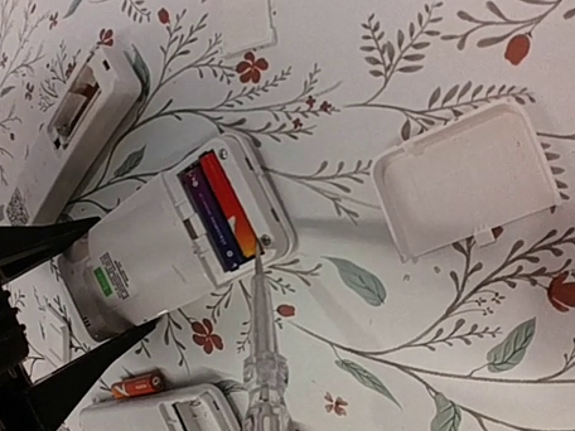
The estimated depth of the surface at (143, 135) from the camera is 20.3 centimeters.
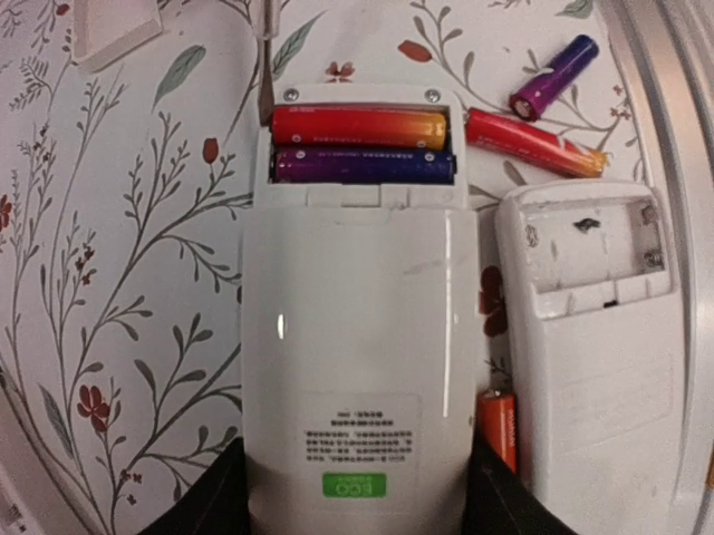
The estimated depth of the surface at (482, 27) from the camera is 10.7 centimeters.
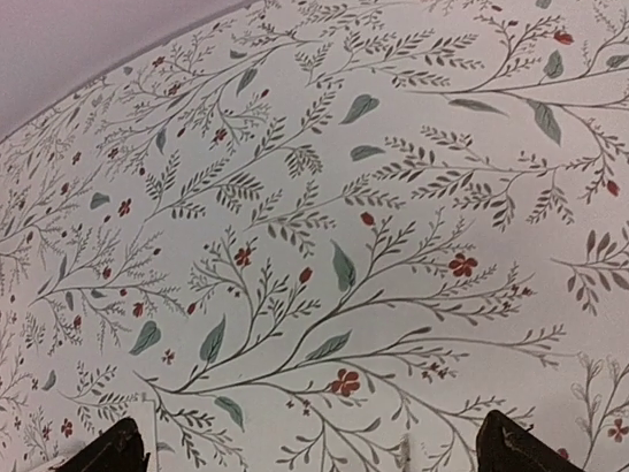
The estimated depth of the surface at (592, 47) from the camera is 22.1 centimeters.
